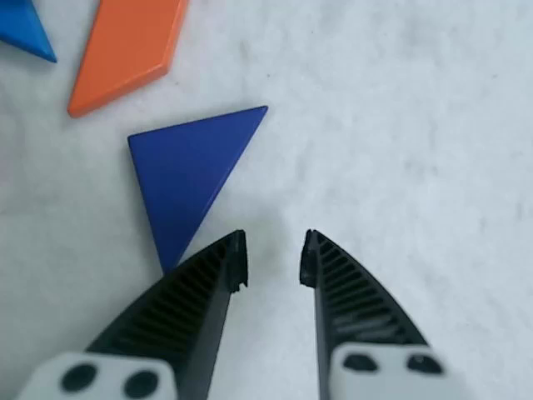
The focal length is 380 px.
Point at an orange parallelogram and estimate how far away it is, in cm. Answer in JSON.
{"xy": [129, 50], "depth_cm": 15.1}
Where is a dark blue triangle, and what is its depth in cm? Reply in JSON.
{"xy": [190, 171], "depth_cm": 15.5}
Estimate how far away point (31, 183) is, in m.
0.154
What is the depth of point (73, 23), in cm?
15.8
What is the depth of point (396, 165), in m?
0.177
